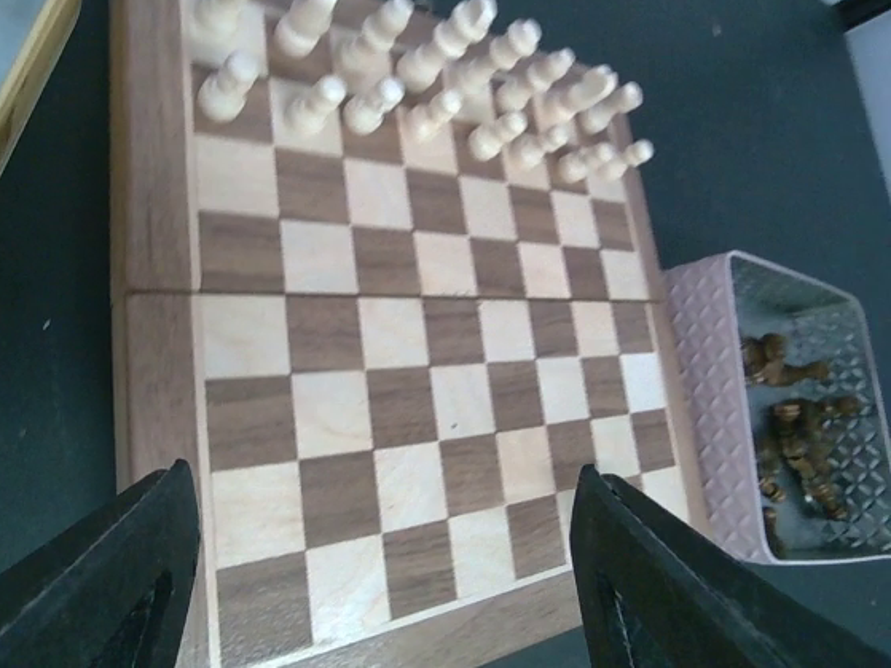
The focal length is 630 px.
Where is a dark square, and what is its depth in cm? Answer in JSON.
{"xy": [241, 246], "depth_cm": 22.3}
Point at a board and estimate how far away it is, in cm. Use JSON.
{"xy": [386, 334], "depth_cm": 24.7}
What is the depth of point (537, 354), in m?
0.289
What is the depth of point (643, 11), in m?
0.473
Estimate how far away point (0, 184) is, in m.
0.208
